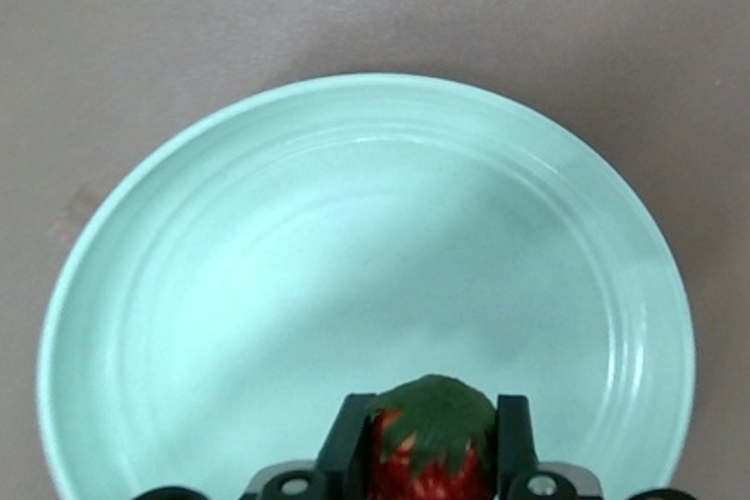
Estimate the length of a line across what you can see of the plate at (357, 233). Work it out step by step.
Actual size ≈ 18.6 cm
Opposite edges: (50, 305), (681, 283)
Apparent size = √((681 − 50)² + (305 − 283)²) = 631 px
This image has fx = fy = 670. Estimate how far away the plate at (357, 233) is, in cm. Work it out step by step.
Distance from the camera = focal length × actual size / apparent size = 670 × 18.6 / 631 = 19.7 cm
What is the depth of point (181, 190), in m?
0.197
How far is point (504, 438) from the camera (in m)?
0.138
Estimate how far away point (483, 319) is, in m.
0.223
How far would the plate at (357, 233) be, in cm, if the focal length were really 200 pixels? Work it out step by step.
Distance from the camera = focal length × actual size / apparent size = 200 × 18.6 / 631 = 5.9 cm
